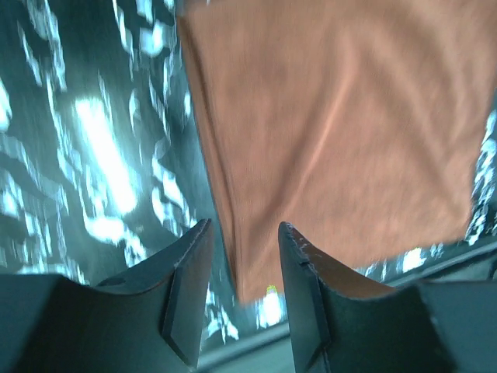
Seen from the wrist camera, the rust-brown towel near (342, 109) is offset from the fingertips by 8.3 centimeters to the right.
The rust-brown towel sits 26.5 centimeters from the camera.
